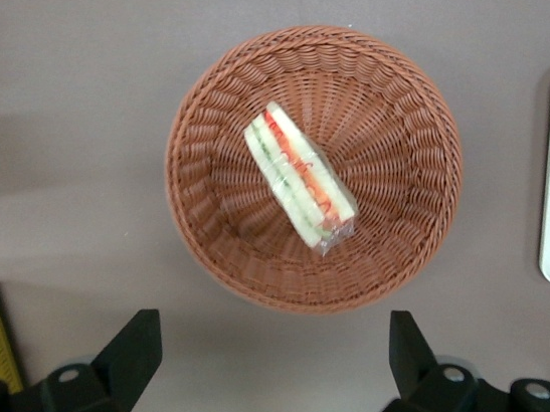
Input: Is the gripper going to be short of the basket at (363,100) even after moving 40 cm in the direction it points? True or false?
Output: False.
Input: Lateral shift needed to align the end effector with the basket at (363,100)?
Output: Right 7.2 cm.
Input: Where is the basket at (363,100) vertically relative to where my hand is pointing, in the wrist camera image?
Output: Up 10.4 cm.
